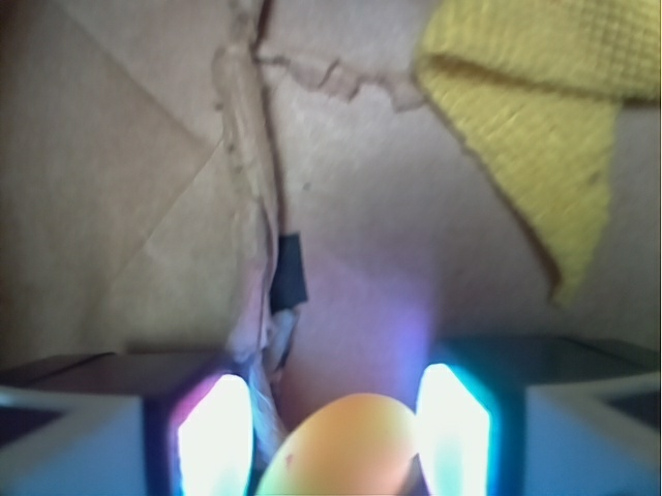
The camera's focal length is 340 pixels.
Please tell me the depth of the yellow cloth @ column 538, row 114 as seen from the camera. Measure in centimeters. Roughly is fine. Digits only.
6
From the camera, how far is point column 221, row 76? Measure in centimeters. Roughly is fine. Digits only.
7
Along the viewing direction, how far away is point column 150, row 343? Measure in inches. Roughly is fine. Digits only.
3
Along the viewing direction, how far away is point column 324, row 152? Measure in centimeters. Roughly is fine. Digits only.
7
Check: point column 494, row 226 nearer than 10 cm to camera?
Yep
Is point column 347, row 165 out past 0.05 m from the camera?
Yep
